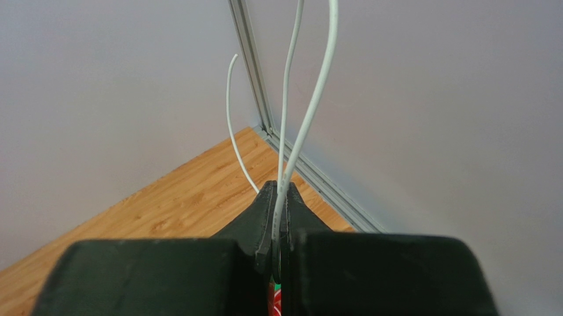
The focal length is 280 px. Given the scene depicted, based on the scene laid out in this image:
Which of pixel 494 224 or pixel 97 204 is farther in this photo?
pixel 97 204

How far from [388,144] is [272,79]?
1.198 ft

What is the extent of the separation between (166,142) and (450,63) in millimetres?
660

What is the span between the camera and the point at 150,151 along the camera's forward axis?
2.435ft

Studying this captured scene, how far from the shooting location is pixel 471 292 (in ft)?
0.10

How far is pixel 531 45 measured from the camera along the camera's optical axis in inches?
9.94

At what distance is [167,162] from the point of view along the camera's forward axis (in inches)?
31.29

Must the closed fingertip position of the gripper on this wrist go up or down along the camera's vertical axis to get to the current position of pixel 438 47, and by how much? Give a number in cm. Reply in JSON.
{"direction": "up", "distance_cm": 14.3}

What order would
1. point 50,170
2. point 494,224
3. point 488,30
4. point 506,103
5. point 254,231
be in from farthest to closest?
point 50,170 > point 494,224 > point 506,103 > point 488,30 > point 254,231

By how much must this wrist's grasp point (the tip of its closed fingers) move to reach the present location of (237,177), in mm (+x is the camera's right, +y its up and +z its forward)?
(-109, -37, 619)

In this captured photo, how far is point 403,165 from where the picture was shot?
1.571 ft

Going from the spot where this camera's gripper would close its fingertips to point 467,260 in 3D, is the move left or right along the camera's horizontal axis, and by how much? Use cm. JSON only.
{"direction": "right", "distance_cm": 2.3}

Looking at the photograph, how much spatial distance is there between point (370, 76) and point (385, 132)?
0.10 m

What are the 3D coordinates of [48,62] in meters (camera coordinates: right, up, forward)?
(-0.420, 0.174, 0.513)

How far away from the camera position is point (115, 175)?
0.72 m

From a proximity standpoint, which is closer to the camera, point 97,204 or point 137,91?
point 137,91

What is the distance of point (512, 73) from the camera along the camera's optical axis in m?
0.28

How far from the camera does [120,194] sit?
767 millimetres

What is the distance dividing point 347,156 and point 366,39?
0.899 ft

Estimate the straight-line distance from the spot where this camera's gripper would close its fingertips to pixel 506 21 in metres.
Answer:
0.28

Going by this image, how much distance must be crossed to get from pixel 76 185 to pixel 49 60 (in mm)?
305

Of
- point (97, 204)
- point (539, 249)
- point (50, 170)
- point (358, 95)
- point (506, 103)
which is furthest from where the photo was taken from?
point (97, 204)

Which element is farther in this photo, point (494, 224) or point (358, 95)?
point (358, 95)

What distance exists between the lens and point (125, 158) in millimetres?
712

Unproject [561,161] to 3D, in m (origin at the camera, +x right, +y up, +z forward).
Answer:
(0.282, -0.004, 0.280)

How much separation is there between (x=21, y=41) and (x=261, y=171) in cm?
54.0

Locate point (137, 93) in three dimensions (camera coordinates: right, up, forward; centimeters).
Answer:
(-31.6, 14.4, 63.7)
